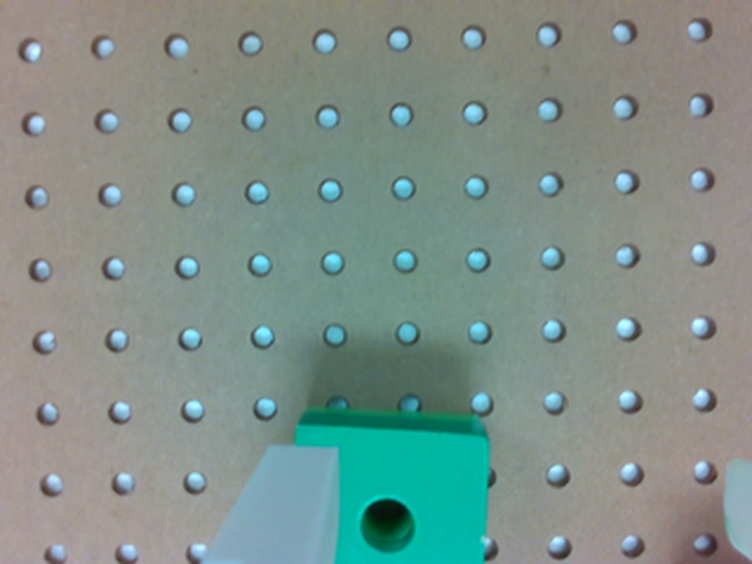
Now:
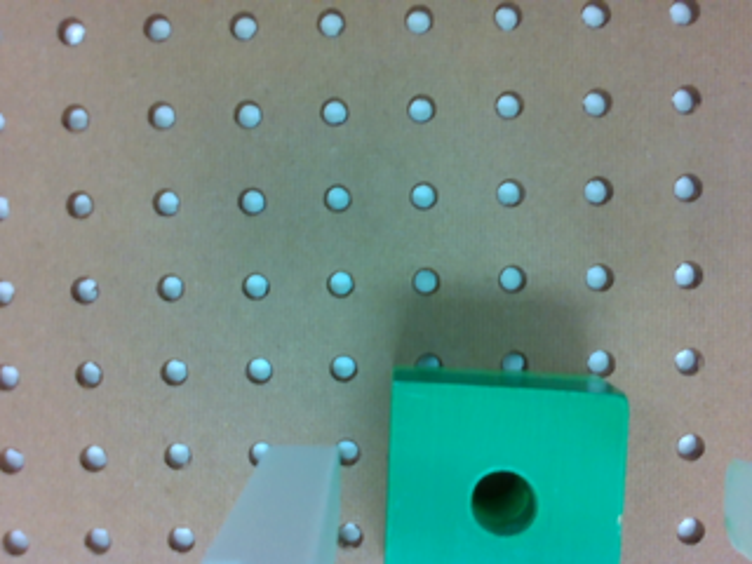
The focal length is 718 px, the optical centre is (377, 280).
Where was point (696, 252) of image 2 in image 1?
[560, 312]
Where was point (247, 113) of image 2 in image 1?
[183, 192]
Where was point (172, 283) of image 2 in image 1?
[119, 336]
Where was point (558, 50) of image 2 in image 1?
[444, 143]
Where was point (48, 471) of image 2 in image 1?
[13, 496]
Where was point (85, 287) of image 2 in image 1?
[45, 340]
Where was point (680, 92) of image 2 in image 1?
[546, 177]
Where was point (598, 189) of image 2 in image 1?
[479, 258]
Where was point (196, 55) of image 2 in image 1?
[139, 144]
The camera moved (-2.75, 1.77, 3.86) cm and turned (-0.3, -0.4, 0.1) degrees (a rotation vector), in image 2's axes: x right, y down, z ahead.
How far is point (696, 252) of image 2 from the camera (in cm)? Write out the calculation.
Same point in image 1: (560, 312)
Lens distortion: small
Without the rotation = (560, 312) rotated by (0.3, 0.4, -0.1) degrees = (565, 308)
Disparity in x = 565 - 696 = -131 px
Pixels from centre = 565 - 377 = 188 px
Depth = (focal length · move right - pixels from centre · move ahead) / disparity = (718 · (-2.75) - 188 · 3.86) / (-131) = (-1974.5 - 725.68) / (-131) = -2700.18 / (-131) = 20.6 cm
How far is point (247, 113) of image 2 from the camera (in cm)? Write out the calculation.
Same point in image 1: (183, 192)
Lens distortion: small
Without the rotation = (183, 192) rotated by (0.3, 0.4, -0.1) degrees = (188, 189)
Disparity in y = 189 - 113 = 76 px
Pixels from centre = 189 - 280 = -91 px
Depth = (focal length · move down - pixels from centre · move ahead) / disparity = (718 · 1.77 - (-91) · 3.86) / 76 = (1270.86 - (-351.26)) / 76 = 1622.12 / 76 = 21.3 cm
